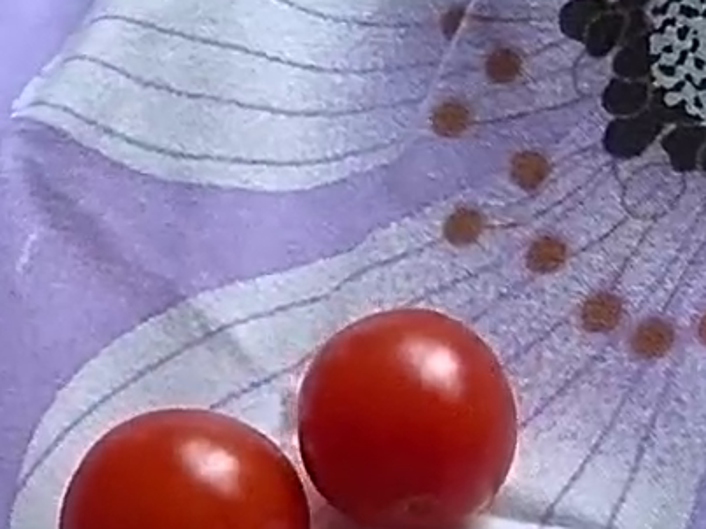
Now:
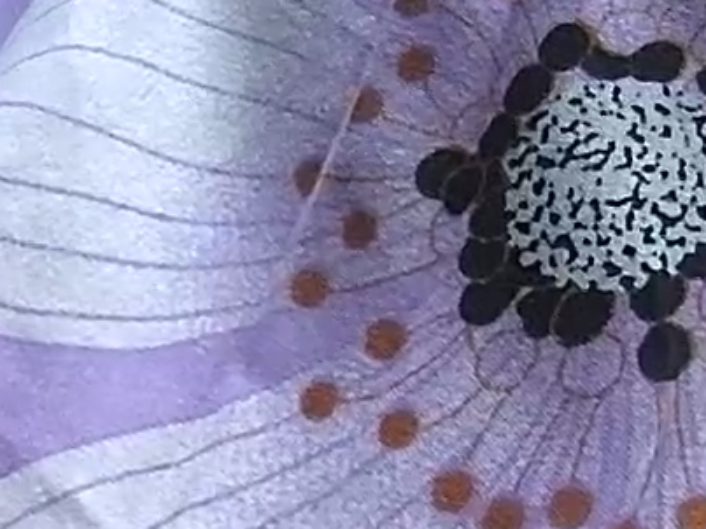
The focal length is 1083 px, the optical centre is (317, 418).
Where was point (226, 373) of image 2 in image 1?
[372, 206]
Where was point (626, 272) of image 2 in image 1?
out of view
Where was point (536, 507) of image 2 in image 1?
[686, 326]
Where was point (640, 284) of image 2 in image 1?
out of view
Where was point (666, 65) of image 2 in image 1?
out of view
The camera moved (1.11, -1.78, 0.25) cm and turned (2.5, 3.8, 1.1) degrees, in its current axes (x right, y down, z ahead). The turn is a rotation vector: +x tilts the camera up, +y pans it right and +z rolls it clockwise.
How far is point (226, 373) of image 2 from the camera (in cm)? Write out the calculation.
In image 1: (372, 206)
Lens distortion: small
Corrected for the turn = (372, 206) rotated by (-2.5, -3.8, -1.1) degrees = (296, 255)
Disparity in y = 255 - 373 = -118 px
Pixels from centre = 255 - 418 = -163 px
Depth = (focal length * move down - pixels from centre * move ahead) / disparity = (1083 * (-1.78) - (-163) * 0.25) / (-118) = (-1927.74 - (-40.75)) / (-118) = -1886.99 / (-118) = 16.0 cm
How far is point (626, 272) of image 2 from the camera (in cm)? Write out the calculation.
In image 1: out of view, so can't triangulate
Depth ≈ 13.4 cm
